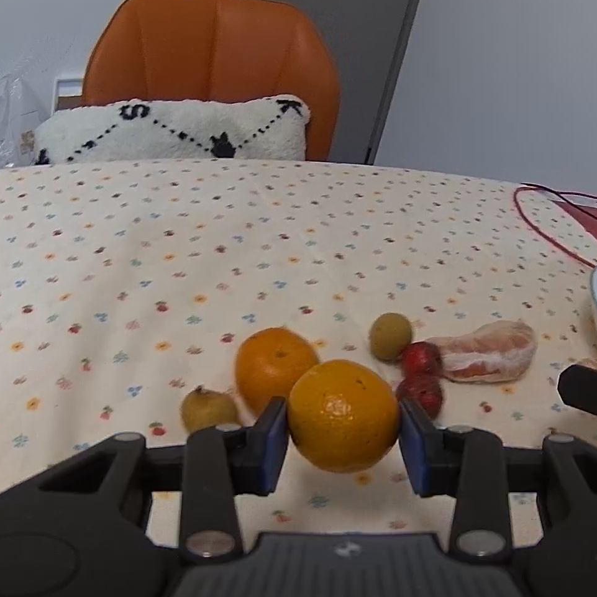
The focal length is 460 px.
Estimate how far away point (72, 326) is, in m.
0.224
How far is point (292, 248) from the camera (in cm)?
33.9
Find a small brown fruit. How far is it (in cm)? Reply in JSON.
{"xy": [208, 409], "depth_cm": 18.3}
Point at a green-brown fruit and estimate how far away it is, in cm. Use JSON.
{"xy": [391, 337], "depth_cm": 25.7}
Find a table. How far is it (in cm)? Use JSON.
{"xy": [104, 268], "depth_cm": 26.9}
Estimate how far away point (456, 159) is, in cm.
152.2
